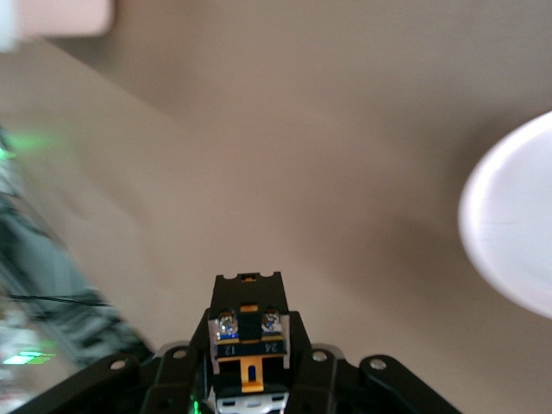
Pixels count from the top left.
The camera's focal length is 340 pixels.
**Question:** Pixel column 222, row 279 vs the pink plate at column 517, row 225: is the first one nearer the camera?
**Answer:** yep

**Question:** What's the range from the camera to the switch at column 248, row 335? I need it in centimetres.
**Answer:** The estimated depth of the switch at column 248, row 335 from the camera is 12.7 cm.

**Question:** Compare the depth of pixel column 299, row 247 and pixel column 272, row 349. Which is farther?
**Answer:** Given pixel column 299, row 247 and pixel column 272, row 349, the farther one from the lens is pixel column 299, row 247.

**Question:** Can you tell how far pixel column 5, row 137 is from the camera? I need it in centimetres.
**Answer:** From the lens, pixel column 5, row 137 is about 82.1 cm away.

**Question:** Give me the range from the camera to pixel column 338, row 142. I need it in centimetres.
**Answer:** In this image, the depth of pixel column 338, row 142 is roughly 35.5 cm.

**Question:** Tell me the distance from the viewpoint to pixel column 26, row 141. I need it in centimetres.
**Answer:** The camera is separated from pixel column 26, row 141 by 76.5 cm.

